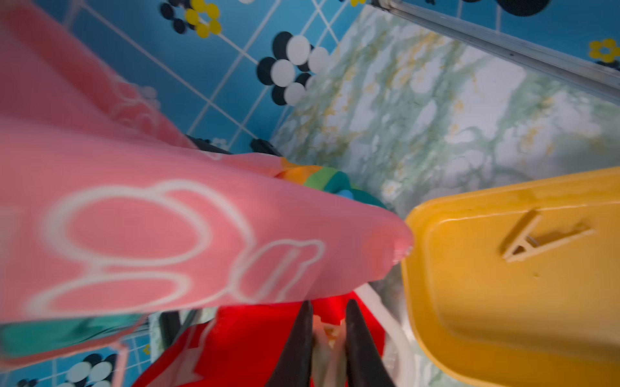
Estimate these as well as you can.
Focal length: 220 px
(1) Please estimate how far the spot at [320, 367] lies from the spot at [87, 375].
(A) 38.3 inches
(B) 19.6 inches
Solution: A
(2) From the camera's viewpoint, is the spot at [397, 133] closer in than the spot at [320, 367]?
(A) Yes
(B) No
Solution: B
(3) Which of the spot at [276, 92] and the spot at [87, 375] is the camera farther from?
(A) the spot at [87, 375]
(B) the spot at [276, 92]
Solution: A
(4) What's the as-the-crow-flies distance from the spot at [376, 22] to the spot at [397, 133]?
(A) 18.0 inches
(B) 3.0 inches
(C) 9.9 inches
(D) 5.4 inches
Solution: C
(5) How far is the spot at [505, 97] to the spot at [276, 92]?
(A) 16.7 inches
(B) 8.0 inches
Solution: A
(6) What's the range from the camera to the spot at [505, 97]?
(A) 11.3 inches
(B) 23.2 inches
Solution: A
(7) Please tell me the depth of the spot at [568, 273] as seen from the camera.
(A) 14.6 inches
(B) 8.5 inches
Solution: B
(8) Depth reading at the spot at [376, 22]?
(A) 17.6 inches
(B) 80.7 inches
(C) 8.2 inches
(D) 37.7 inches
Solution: A
